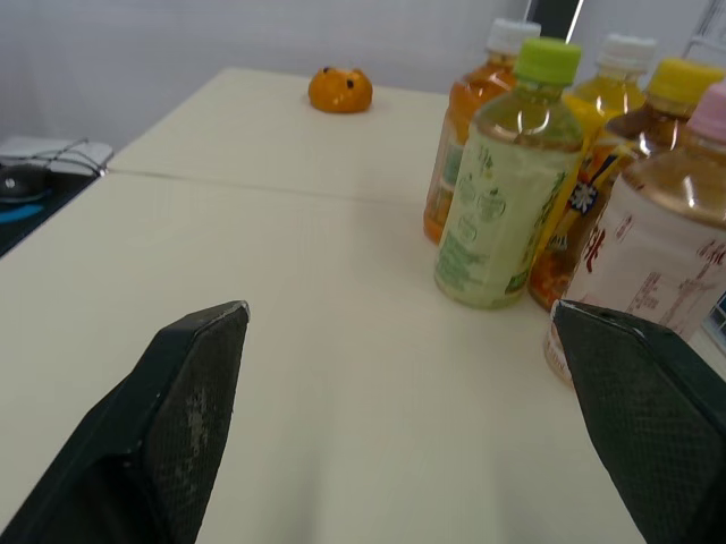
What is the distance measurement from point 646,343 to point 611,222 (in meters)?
0.165

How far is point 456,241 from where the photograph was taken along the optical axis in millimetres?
285

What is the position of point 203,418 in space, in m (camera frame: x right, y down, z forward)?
(-0.027, 0.024, 0.074)

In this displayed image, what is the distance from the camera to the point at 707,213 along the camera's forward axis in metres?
0.183

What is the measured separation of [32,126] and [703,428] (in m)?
1.089

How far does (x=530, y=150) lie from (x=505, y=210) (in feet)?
0.120

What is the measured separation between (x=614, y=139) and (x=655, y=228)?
7.7 centimetres

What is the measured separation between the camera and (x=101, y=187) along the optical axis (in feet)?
1.277

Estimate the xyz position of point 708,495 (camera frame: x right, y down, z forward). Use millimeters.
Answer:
(47, 30, 60)

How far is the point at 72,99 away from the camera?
2.730ft

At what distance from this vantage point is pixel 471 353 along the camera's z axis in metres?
0.278

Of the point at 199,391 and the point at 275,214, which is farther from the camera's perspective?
the point at 275,214

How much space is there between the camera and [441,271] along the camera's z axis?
30.8 centimetres

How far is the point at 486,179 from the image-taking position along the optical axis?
9.91 inches

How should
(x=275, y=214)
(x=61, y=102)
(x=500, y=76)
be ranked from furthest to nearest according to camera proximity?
(x=61, y=102), (x=275, y=214), (x=500, y=76)

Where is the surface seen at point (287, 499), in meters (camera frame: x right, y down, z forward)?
(-0.032, 0.096, 0.187)

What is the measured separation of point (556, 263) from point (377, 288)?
120mm

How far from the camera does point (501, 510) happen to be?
0.192m

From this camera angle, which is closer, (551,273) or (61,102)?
(551,273)

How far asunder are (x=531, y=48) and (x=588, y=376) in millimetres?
194

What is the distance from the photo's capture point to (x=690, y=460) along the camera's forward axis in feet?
0.203

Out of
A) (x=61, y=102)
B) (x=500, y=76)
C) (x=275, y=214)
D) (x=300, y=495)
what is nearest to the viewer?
(x=300, y=495)

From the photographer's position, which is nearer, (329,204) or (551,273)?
(551,273)
